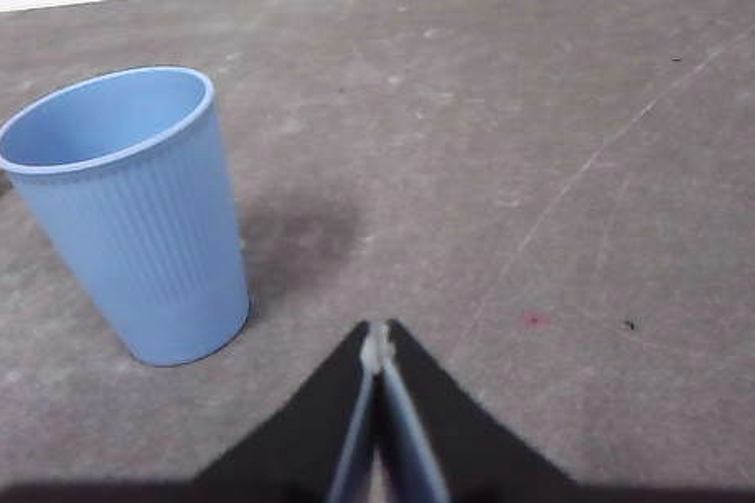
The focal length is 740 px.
0.05 metres wide hole, the blue cup located at (114, 160) pass or not
(yes/no)

no

What length does the blue cup located at (114, 160) have? No need to be exact. Reply in plain English.

Roughly 0.12 metres.

Range to the blue cup located at (114, 160)? No need to be exact. Reply in plain English.

Estimated at 0.25 metres.

